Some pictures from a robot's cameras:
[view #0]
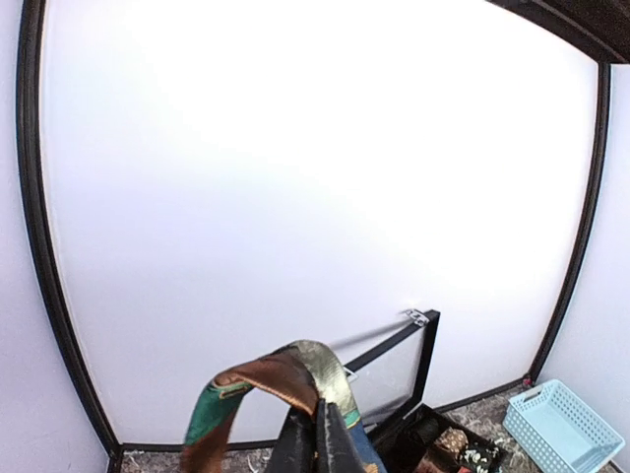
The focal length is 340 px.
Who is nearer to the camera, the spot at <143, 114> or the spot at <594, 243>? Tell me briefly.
The spot at <143, 114>.
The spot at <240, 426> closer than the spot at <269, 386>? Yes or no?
No.
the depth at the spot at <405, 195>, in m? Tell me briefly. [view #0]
It's about 0.550 m away.
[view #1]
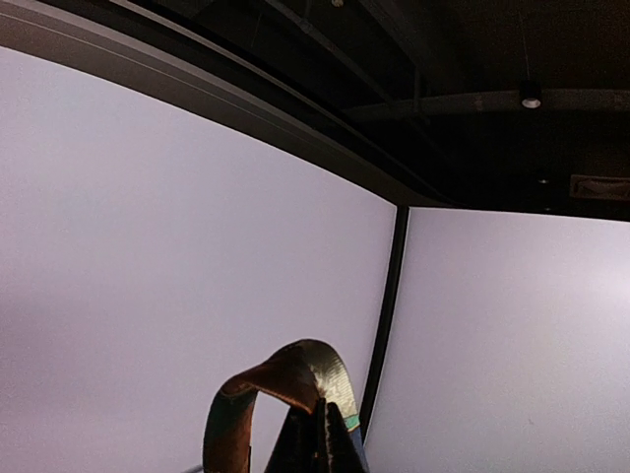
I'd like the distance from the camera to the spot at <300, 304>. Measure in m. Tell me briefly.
Around 0.725 m.
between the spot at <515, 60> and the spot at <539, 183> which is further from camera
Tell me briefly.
It's the spot at <539, 183>.
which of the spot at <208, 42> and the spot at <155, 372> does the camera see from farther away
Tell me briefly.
I'd go with the spot at <208, 42>.
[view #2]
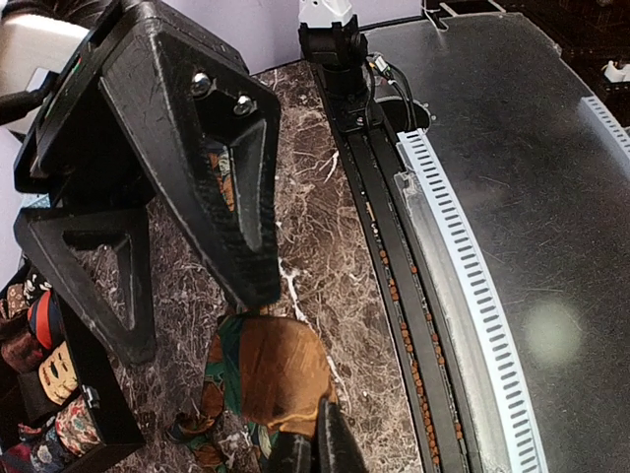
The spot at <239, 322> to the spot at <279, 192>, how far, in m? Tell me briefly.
The distance is about 0.369 m.
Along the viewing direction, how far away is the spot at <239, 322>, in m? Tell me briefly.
Around 0.106 m.
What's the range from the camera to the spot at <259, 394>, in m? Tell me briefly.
Around 0.089 m.
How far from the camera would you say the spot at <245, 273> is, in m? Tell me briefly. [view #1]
Close to 0.608 m.
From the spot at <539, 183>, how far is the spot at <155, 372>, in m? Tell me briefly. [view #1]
Looks like 4.251 m.
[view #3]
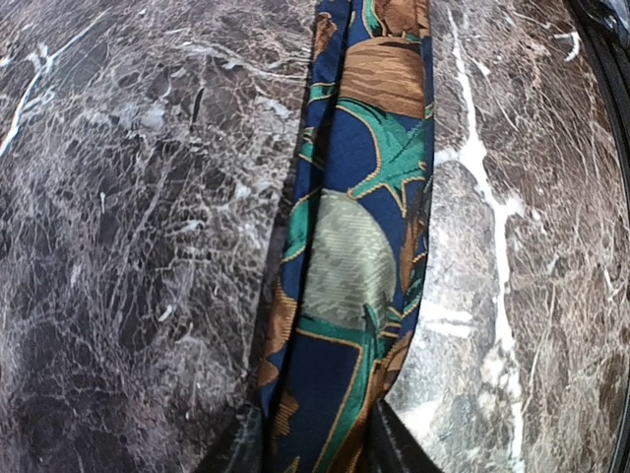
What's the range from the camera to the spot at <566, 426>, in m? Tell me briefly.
0.100 m from the camera.
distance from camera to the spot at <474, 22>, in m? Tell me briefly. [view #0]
Looks like 0.475 m.
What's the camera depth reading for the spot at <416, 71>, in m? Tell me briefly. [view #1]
Roughly 2.386 m.
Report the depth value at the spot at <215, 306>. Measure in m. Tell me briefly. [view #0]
About 0.536 m from the camera.
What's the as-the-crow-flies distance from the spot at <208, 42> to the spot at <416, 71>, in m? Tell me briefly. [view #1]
Straight line: 1.598 m.
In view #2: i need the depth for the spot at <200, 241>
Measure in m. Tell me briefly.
0.079 m or so.
